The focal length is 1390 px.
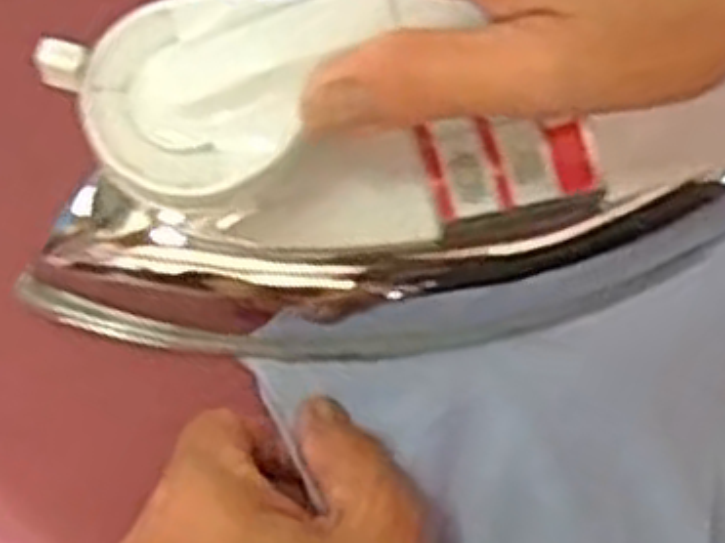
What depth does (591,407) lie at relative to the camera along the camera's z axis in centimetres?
41.4

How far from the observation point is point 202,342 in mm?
418

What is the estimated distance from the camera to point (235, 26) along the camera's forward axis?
33.1 centimetres

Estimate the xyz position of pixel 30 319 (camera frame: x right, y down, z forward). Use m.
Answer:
(-0.102, 0.015, 0.424)

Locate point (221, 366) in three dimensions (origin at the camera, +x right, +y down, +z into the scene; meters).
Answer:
(-0.043, 0.029, 0.424)

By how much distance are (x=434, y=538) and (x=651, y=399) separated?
7.6 cm

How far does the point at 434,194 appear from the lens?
381 millimetres

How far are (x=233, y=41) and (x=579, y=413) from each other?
15.8 centimetres

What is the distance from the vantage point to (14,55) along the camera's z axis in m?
0.449

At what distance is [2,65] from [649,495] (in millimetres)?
242

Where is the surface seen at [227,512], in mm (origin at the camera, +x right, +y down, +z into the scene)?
(-33, 60, 347)

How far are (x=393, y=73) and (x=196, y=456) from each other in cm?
11.3

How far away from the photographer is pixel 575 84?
0.305 m

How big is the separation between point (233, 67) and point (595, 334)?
15.1cm

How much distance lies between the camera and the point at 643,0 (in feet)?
0.979

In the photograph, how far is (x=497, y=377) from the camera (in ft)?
1.365

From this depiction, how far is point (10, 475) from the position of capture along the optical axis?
0.417m
